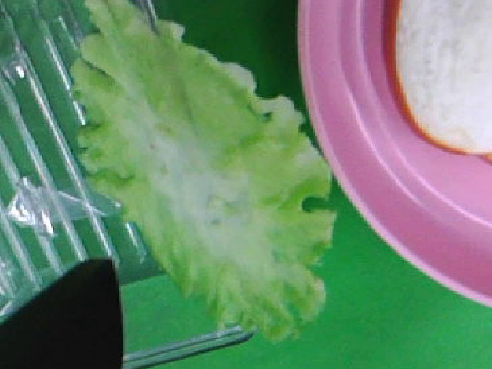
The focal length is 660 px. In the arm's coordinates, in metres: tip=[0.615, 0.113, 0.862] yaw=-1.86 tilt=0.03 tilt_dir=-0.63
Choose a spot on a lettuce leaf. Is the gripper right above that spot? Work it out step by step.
Lettuce leaf: pixel (212, 167)
Spot straight below the gripper: (304, 182)
Gap right in the picture ~ -0.025 m
Gap up in the picture ~ -0.001 m
Picture right, in the arm's axes = (cos(yaw), sin(yaw)) = (cos(-1.86), sin(-1.86)) = (-0.285, -0.958)
Picture up, in the arm's axes = (-sin(yaw), cos(yaw)) = (0.958, -0.285)
Move = gap right * picture right + gap up * picture up = -0.025 * (-0.285, -0.958) + (-0.001) * (0.958, -0.285) = (0.006, 0.024) m
Target = tip + move = (0.615, 0.113) + (0.006, 0.024) = (0.621, 0.137) m
Length of the move = sqrt(0.006**2 + 0.024**2) = 0.025 m
Lined up (within 0.02 m)? 0.025 >= 0.02, so no
